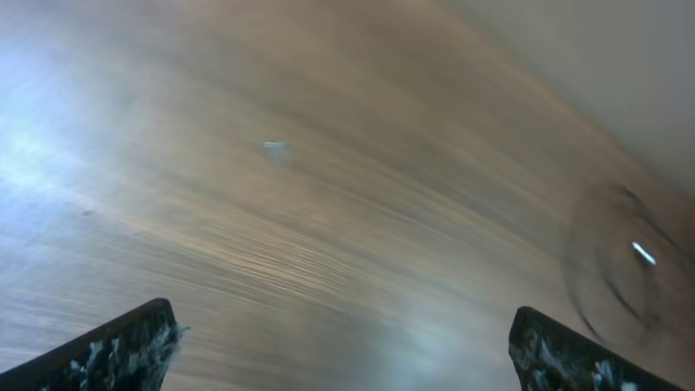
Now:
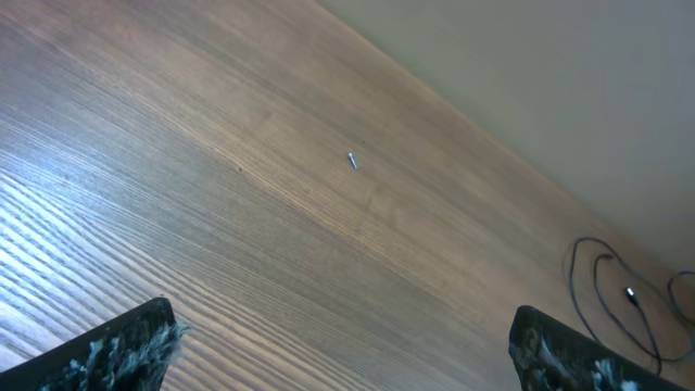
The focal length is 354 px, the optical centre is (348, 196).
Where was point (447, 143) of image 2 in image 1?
[430, 84]
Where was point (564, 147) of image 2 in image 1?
[599, 68]
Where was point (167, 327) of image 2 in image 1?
on the gripper
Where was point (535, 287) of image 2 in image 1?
[524, 273]
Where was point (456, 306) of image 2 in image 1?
[416, 330]
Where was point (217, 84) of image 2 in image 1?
[24, 58]
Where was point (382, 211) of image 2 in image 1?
[321, 222]
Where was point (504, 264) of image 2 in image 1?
[487, 254]
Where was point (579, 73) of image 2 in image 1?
out of view
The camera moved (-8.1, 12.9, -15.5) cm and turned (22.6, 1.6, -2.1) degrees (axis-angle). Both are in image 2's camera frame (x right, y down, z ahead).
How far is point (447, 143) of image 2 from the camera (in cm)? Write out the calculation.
In image 1: (430, 84)
Lens distortion: small
Without the rotation = (430, 84) rotated by (-22.6, -1.6, 2.1) degrees = (418, 230)
Disparity in y = 230 - 143 = 87 px
Pixels from centre = 230 - 196 = 34 px
Depth = (focal length · move down - pixels from centre · move ahead) / disparity = (354 · 12.9 - 34 · (-15.5)) / 87 = (4566.6 - (-527)) / 87 = 5093.6 / 87 = 58.5 cm
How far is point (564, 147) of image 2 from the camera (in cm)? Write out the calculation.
In image 1: (599, 68)
Lens distortion: small
Without the rotation = (599, 68) rotated by (-22.6, -1.6, 2.1) degrees = (573, 222)
Disparity in y = 222 - 147 = 75 px
Pixels from centre = 222 - 196 = 26 px
Depth = (focal length · move down - pixels from centre · move ahead) / disparity = (354 · 12.9 - 26 · (-15.5)) / 75 = (4566.6 - (-403)) / 75 = 4969.6 / 75 = 66.3 cm
